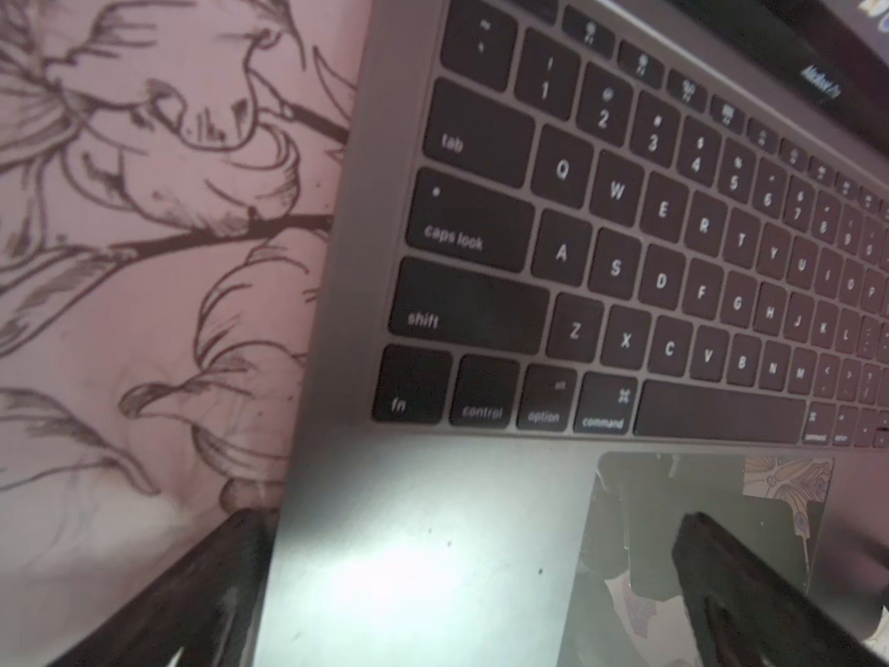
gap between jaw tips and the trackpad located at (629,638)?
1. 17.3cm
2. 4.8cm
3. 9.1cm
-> 3
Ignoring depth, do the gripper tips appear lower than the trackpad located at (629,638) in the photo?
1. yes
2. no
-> 2
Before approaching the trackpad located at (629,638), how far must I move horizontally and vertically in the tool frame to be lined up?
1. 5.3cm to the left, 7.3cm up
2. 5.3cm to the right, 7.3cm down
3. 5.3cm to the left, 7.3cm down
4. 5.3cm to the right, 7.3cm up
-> 2
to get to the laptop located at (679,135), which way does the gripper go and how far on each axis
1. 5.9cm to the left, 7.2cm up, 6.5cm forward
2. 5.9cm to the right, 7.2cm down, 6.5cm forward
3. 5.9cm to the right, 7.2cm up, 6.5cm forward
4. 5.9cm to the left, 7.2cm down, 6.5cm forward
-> 3
